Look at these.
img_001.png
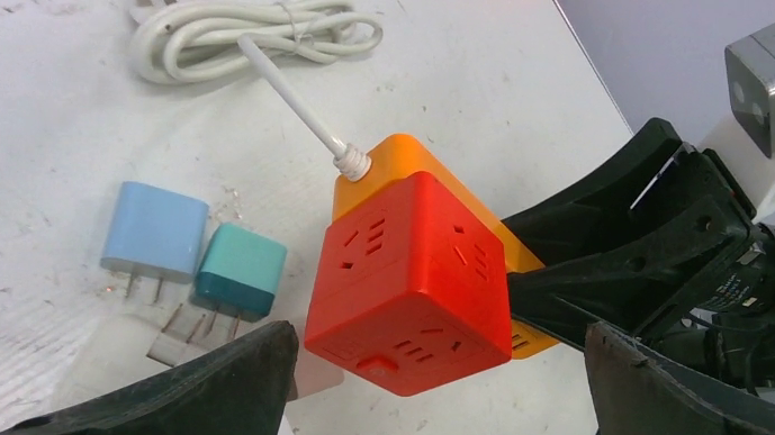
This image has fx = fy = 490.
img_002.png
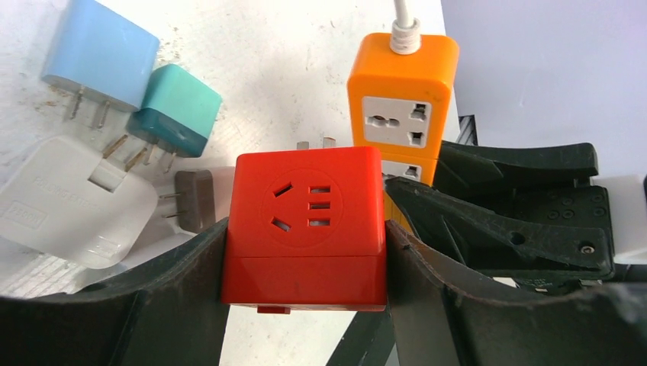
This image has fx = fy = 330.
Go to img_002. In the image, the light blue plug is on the left.
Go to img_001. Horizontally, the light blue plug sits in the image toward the left.
